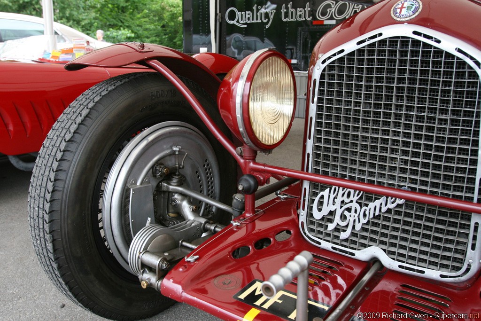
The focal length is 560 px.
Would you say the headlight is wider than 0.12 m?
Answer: yes
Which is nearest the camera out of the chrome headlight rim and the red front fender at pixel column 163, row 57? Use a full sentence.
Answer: Of the two, the chrome headlight rim and the red front fender at pixel column 163, row 57, the one nearest the camera is the chrome headlight rim.
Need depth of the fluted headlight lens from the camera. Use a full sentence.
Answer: Measured from the camera, the fluted headlight lens is 1.38 m away.
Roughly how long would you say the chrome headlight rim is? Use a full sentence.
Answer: The maximum extent of the chrome headlight rim is roughly 0.24 m.
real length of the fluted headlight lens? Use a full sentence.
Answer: The estimated length of the fluted headlight lens is 0.22 m.
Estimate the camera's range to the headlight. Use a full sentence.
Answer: The camera sees the headlight at a depth of 1.35 m.
